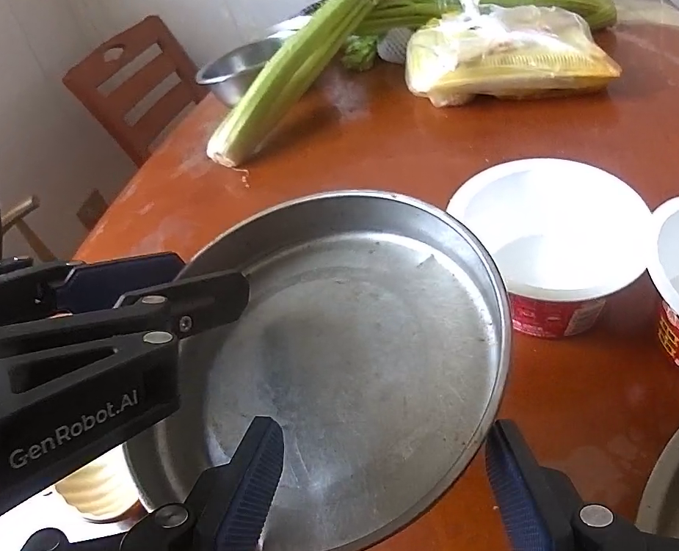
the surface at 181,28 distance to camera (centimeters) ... 115.6
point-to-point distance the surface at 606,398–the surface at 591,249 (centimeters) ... 9.2
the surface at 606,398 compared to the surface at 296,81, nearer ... surface at 606,398
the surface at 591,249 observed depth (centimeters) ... 23.5
